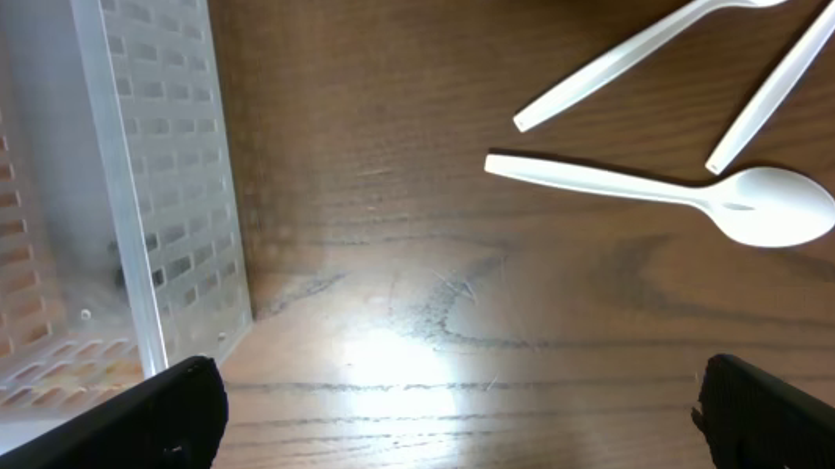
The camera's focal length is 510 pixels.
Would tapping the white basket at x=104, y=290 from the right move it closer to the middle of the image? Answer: no
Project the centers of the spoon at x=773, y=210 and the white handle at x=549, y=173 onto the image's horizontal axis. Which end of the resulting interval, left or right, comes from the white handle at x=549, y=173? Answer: left
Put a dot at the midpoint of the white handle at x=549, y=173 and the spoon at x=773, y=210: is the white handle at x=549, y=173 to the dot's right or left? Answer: left
